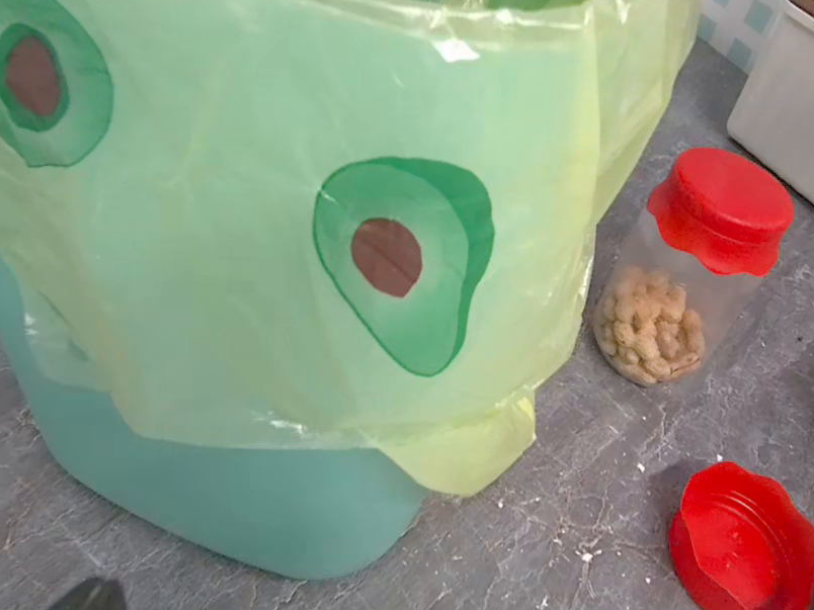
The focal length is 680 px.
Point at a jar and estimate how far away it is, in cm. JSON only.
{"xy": [699, 252], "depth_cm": 35.0}
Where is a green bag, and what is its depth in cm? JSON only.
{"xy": [266, 16], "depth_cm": 11.4}
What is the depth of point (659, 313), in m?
0.387
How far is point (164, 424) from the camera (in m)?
0.177
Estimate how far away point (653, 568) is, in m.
0.340
